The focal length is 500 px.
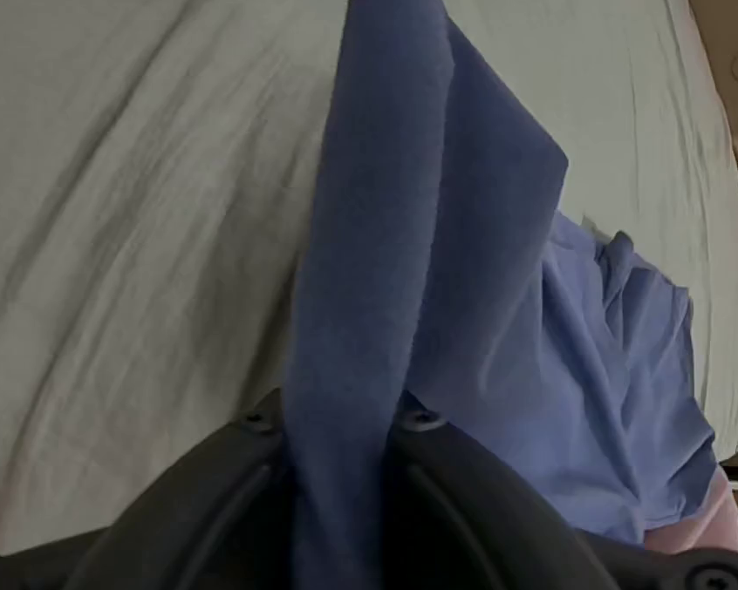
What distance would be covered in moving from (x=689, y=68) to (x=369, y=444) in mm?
854

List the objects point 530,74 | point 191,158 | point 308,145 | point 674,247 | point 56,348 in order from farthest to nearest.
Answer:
1. point 674,247
2. point 530,74
3. point 308,145
4. point 191,158
5. point 56,348

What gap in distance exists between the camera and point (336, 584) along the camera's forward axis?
3.60 inches

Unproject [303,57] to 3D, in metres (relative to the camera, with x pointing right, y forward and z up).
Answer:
(-0.025, 0.171, 0.089)

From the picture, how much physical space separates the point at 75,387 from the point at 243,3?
0.142 meters

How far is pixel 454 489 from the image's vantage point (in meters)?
0.078

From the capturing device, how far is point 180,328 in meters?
0.138

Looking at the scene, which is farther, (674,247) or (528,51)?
(674,247)

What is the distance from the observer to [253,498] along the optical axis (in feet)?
0.254

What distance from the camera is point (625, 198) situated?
14.03 inches

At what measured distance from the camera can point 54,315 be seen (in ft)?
0.379

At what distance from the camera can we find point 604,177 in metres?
0.332

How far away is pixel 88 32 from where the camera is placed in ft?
0.393

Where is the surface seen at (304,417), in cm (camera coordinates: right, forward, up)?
(-1.2, 9.3, -2.4)

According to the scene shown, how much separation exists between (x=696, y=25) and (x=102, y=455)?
49.75 inches

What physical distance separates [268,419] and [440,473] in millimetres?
36

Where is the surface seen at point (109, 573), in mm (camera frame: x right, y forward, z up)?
(-33, 55, -39)

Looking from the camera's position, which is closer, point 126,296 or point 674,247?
point 126,296

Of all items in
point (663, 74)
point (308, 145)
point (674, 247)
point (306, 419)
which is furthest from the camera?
point (663, 74)

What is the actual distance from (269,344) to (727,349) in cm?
65.7

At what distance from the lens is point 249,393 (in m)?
0.151

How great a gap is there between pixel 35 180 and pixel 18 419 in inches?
2.55
